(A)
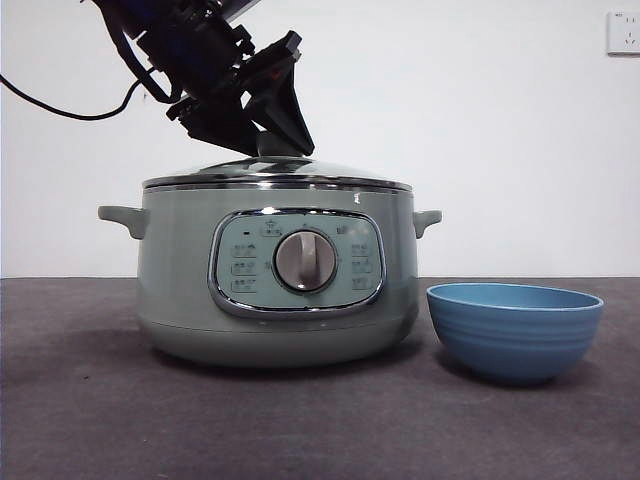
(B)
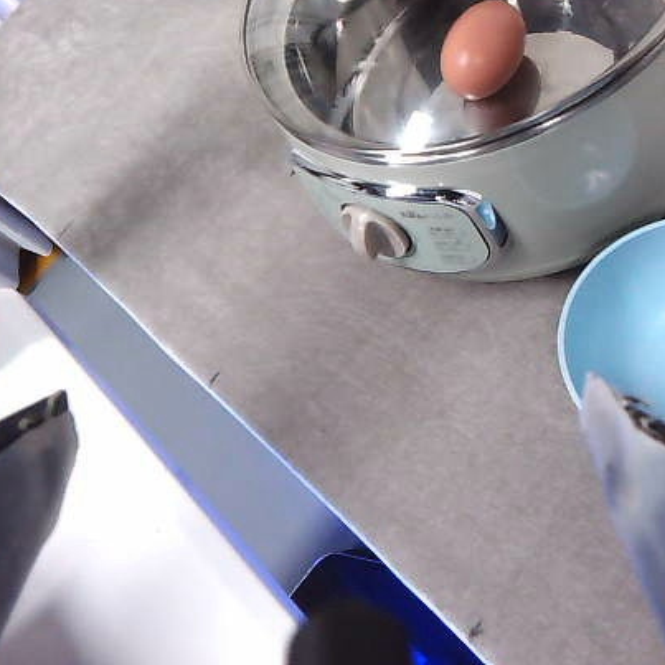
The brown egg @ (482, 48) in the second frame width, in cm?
5 centimeters
